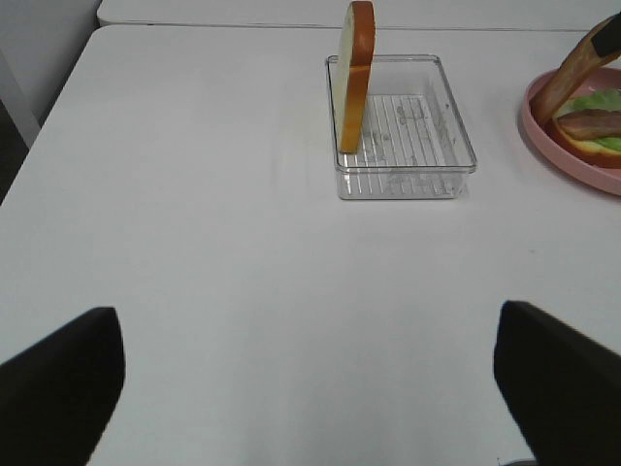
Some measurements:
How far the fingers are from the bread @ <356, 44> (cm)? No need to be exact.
~37 cm
